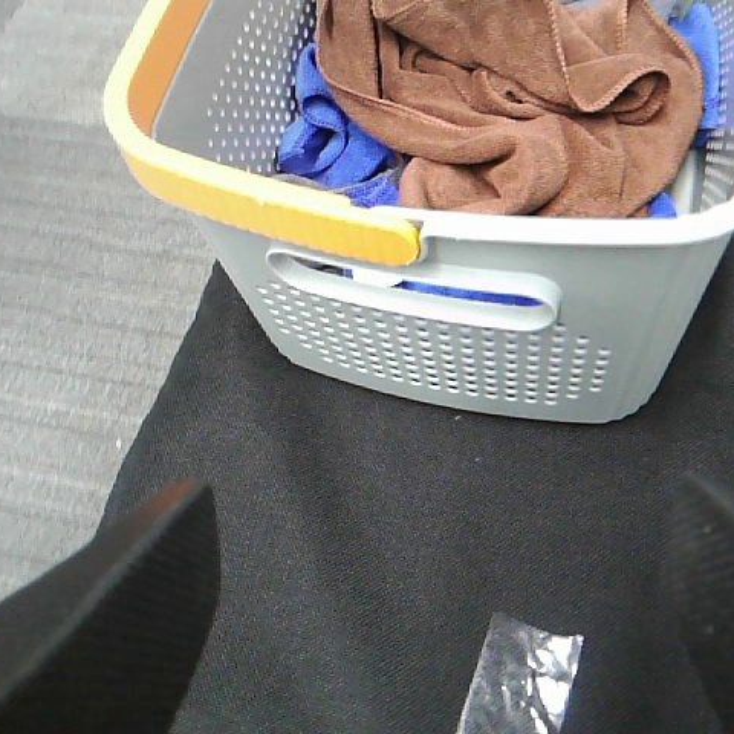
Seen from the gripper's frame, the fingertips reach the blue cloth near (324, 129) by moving 6.7 cm to the left, 2.5 cm up and 37.9 cm forward.
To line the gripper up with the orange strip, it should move 6.1 cm to the left and 1.9 cm up.
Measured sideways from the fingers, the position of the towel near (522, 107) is 4.9 cm to the right.
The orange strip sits 27.0 cm from the camera.
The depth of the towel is 41.3 cm.
